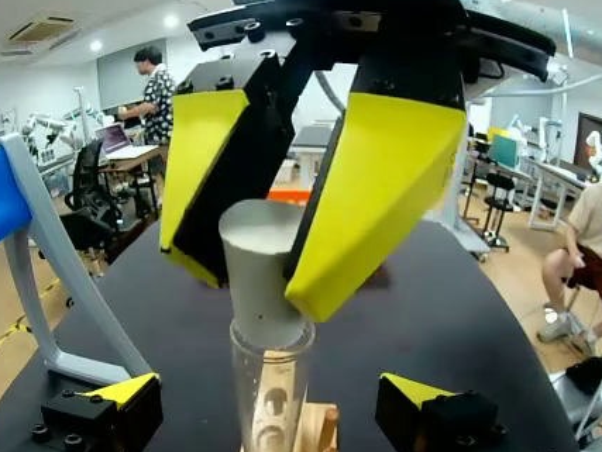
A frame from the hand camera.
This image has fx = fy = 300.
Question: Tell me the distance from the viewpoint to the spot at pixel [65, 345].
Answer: 28.0cm

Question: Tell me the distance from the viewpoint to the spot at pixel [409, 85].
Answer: 7.3cm

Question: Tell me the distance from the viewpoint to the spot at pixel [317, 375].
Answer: 28.5cm

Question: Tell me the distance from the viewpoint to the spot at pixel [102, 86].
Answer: 476.0cm

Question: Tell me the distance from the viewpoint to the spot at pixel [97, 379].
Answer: 23.3cm

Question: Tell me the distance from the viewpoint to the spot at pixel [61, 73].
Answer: 367.5cm

